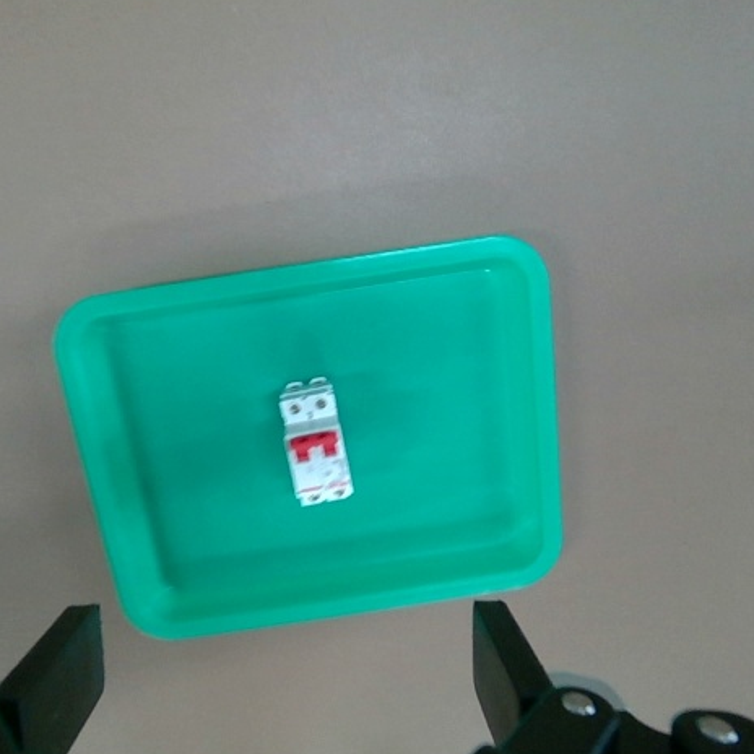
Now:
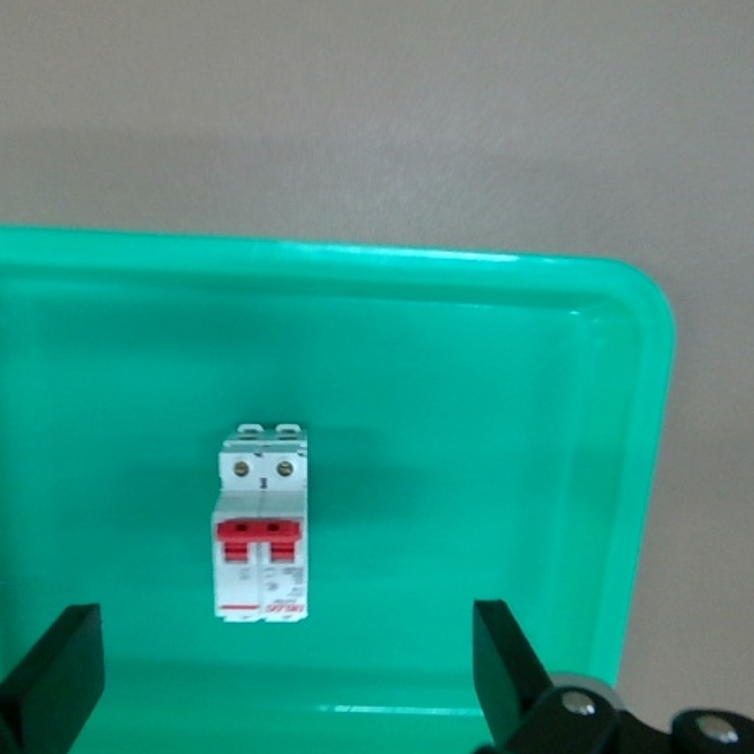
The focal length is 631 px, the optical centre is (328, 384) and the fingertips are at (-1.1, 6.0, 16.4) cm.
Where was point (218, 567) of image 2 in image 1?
[293, 468]
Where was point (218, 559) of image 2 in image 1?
[292, 463]
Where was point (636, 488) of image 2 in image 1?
[544, 373]
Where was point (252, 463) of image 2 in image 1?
[301, 404]
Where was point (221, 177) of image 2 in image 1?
[243, 232]
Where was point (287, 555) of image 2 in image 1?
[333, 452]
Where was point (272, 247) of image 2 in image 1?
[282, 270]
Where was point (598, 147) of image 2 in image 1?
[481, 161]
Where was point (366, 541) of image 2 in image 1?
[382, 444]
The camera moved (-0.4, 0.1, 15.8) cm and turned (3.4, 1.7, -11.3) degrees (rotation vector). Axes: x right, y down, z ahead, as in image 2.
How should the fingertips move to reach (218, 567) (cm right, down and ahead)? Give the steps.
In image 1: (293, 468)
Lens distortion: small
Corrected for the turn = (293, 468) rotated by (-3.4, -1.7, 11.3) degrees = (254, 496)
Disparity in y = 496 − 567 = -71 px
Pixels from centre = 496 − 384 = 112 px
Depth = (focal length × move down − pixels from centre × move ahead) / disparity = (631 × 0.1 − 112 × 15.8) / (-71) = (63.1 − 1769.6) / (-71) = -1706.5 / (-71) = 24.0 cm
Right of the camera = (x − centre x) × depth / focal length = (218 − 328) × 24.0 / 631 = -4.2 cm
Down from the camera = (y − centre y) × depth / focal length = (567 − 384) × 24.0 / 631 = 7.0 cm
From the fingertips = (right, down, depth) − fingertips = (-4.2, 7.0, 24.0) − (-1.1, 6.0, 16.4) = (-3.1, 1.0, 7.6) cm
Would closing now pinch that exact spot? no
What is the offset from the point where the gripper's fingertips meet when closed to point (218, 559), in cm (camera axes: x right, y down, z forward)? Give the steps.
In image 1: (292, 463)
Lens distortion: small
Corrected for the turn = (292, 463) rotated by (-3.4, -1.7, 11.3) degrees = (254, 491)
Disparity in y = 491 − 559 = -68 px
Pixels from centre = 491 − 384 = 107 px
Depth = (focal length × move down − pixels from centre × move ahead) / disparity = (631 × 0.1 − 107 × 15.8) / (-68) = (63.1 − 1690.6) / (-68) = -1627.5 / (-68) = 23.9 cm
Right of the camera = (x − centre x) × depth / focal length = (218 − 328) × 23.9 / 631 = -4.2 cm
Down from the camera = (y − centre y) × depth / focal length = (559 − 384) × 23.9 / 631 = 6.6 cm
From the fingertips = (right, down, depth) − fingertips = (-4.2, 6.6, 23.9) − (-1.1, 6.0, 16.4) = (-3.1, 0.6, 7.5) cm
Would closing now pinch that exact spot? no
